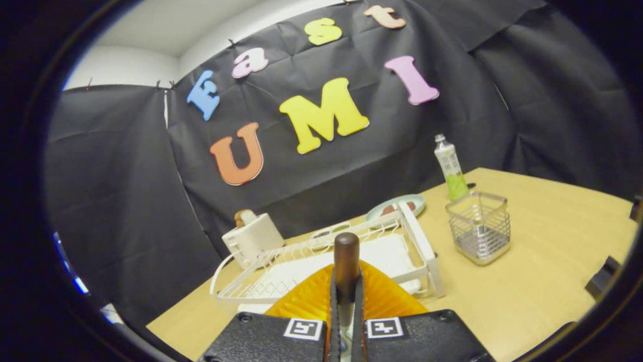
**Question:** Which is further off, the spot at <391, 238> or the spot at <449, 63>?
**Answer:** The spot at <449, 63>.

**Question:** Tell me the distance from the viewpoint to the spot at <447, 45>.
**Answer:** 679 millimeters.

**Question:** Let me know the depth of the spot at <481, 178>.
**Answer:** 585 millimeters.

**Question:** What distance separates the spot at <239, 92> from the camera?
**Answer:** 938 millimeters.

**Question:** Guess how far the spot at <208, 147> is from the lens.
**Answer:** 974 millimeters.

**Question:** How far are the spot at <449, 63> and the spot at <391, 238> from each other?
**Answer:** 1009 millimeters.

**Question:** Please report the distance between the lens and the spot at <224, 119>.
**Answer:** 957 millimeters.

